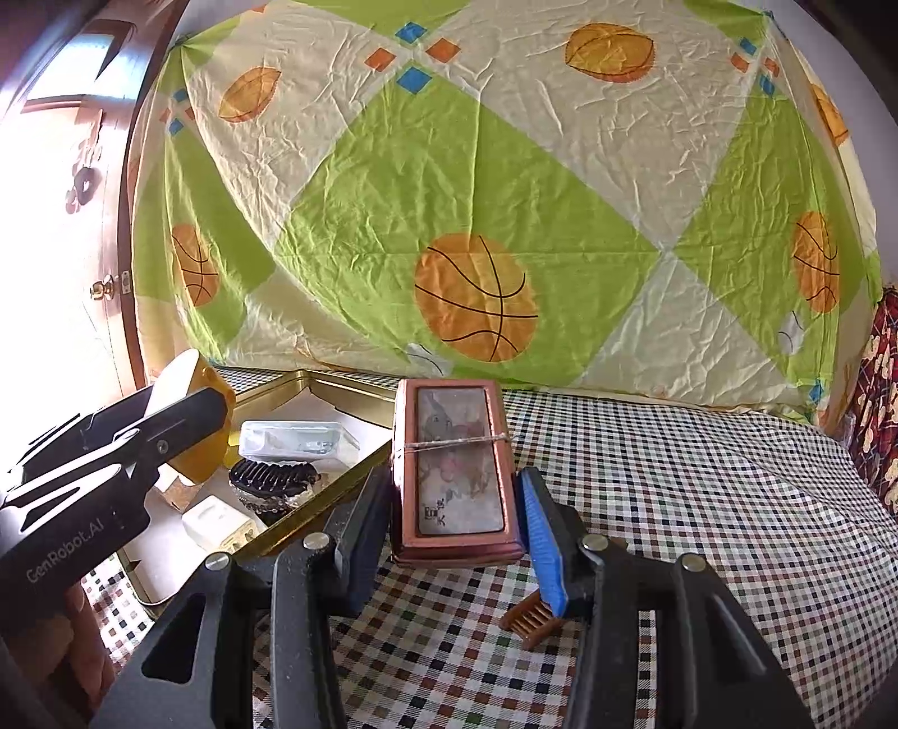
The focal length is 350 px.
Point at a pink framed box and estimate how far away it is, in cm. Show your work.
Location: (453, 464)
Opposite edges: (393, 473), (512, 473)
Apparent size = 512 - 393 = 119 px
True size ≈ 4.0 cm
Distance from the camera = focal length × true size / apparent size = 350 × 4.0 / 119 = 11.8 cm
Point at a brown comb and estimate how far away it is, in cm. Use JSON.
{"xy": [531, 618], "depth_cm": 14.7}
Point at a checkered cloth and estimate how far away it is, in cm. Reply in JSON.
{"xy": [400, 656], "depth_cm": 13.4}
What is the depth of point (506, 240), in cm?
37.7
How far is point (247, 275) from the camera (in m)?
0.472
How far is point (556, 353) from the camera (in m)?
0.413
